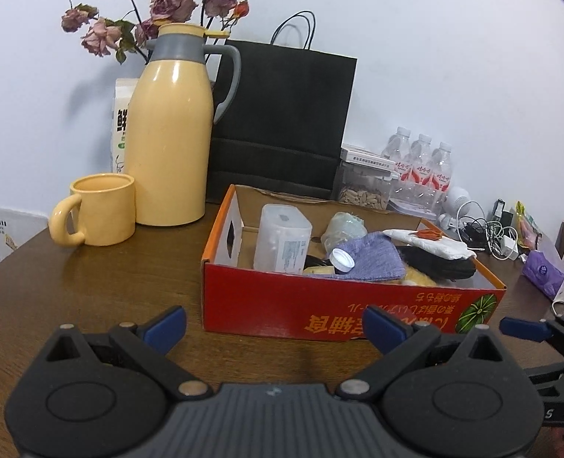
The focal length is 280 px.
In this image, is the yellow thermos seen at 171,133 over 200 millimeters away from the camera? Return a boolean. True
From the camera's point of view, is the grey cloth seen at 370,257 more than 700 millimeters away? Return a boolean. False
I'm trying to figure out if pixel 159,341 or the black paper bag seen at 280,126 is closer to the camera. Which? Pixel 159,341.
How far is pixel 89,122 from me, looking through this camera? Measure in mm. 559 millimeters.
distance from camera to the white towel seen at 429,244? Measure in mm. 252 millimeters.
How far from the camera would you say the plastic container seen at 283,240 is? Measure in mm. 259 millimeters.
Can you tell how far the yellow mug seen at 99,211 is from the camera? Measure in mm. 293 millimeters.
